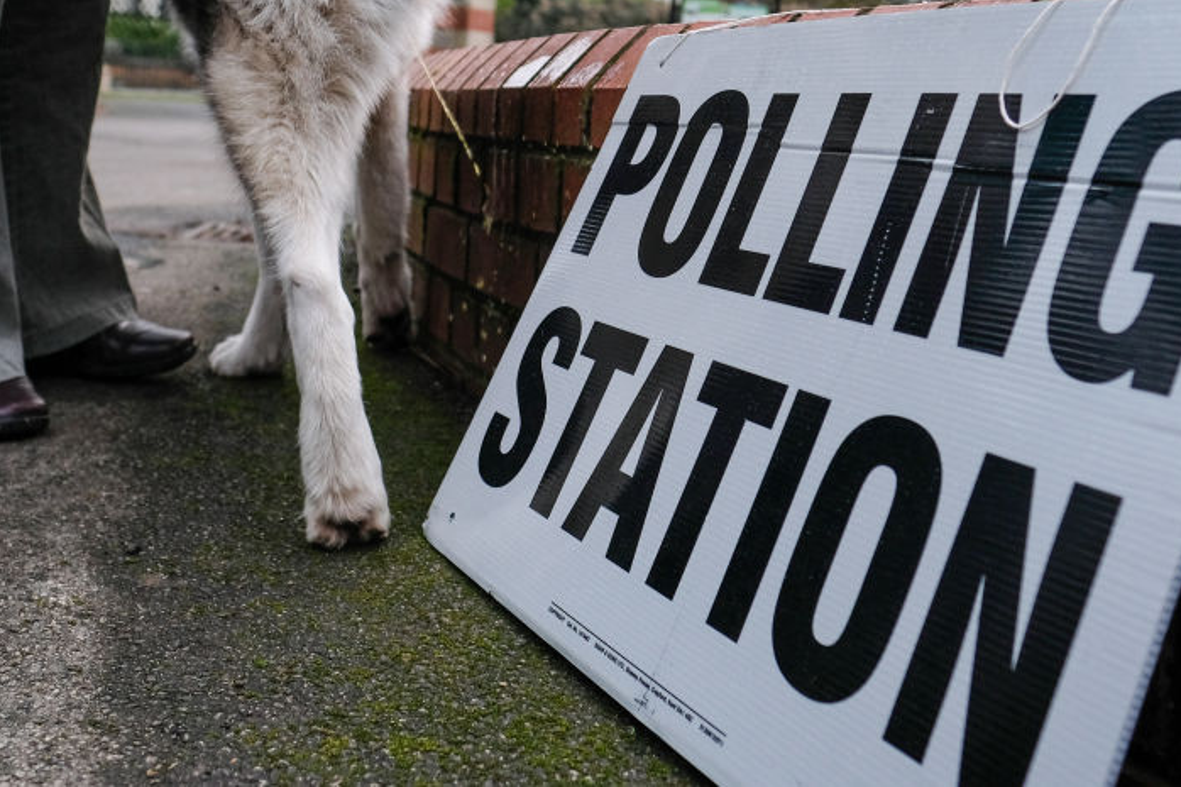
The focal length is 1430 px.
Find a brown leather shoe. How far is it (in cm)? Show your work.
Location: (119, 352)
Edges: (26, 366), (193, 341)
Size in pixels = sqrt((193 - 26)^2 + (366 - 341)^2) = 169 px
True size ≈ 19.3 cm
Depth = focal length * true size / size in pixels = 1430 * 19.3 / 169 = 163.3 cm
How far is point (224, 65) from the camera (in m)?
1.272
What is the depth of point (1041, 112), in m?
0.877
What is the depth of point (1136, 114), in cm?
83.5
